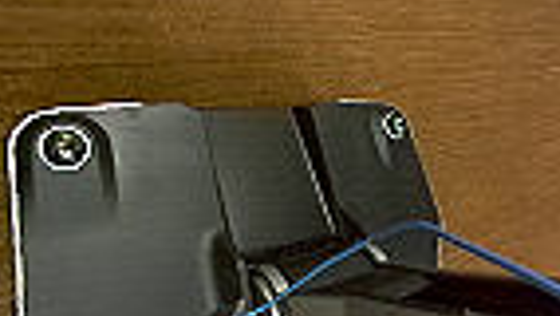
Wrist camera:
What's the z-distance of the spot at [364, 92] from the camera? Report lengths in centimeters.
97.3 cm
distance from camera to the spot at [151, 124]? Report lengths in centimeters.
49.7 cm
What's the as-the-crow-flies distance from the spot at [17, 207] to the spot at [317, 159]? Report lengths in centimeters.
41.0 cm
